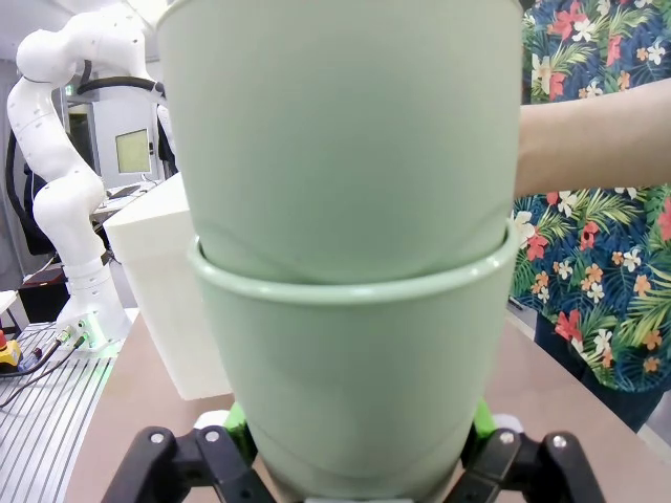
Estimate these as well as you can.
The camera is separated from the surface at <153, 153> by 245.5cm.
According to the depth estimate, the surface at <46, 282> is 213.5cm from the camera.
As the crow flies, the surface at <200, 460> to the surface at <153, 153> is 278.7cm.
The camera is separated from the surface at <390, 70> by 4.6cm.
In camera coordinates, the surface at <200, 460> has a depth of 8.7cm.
